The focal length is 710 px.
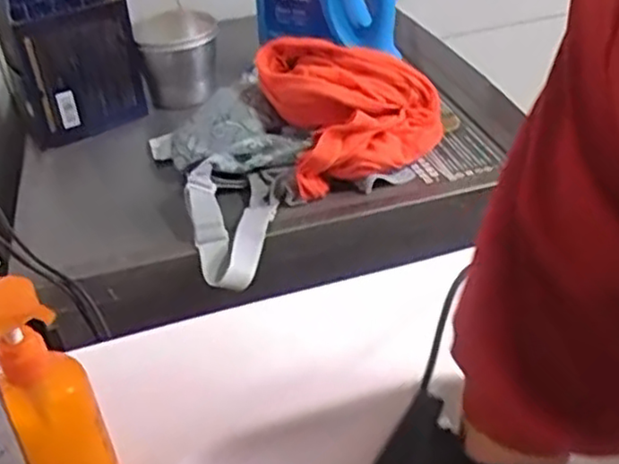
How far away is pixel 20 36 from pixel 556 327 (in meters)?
0.57

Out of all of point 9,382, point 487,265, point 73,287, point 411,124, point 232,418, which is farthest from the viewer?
point 411,124

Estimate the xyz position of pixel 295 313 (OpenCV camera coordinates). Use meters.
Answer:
(-0.012, 0.066, 0.575)

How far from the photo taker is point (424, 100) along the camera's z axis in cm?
66.5

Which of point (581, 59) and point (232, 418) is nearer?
point (581, 59)

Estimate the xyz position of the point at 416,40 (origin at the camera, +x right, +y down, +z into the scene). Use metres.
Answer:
(0.169, -0.302, 1.115)

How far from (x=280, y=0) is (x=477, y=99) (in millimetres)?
521

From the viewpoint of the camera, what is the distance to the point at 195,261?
597 millimetres

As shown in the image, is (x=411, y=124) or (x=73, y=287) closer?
(x=73, y=287)

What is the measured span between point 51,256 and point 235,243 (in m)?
0.25

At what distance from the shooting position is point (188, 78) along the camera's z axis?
0.82m

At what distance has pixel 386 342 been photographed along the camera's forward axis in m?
0.56

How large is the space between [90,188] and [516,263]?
55.7 cm

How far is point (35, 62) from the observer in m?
0.70

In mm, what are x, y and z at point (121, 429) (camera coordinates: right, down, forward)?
(-133, 140, 507)

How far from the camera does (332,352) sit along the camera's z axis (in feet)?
1.82

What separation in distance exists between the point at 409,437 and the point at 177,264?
27.6 cm

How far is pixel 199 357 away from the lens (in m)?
0.55

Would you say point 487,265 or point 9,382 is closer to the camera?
point 487,265

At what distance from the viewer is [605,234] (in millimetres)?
331

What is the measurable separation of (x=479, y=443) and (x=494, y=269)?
0.350 feet

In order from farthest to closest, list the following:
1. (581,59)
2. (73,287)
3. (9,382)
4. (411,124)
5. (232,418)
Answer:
(411,124), (73,287), (232,418), (9,382), (581,59)

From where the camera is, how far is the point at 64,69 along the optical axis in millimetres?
721
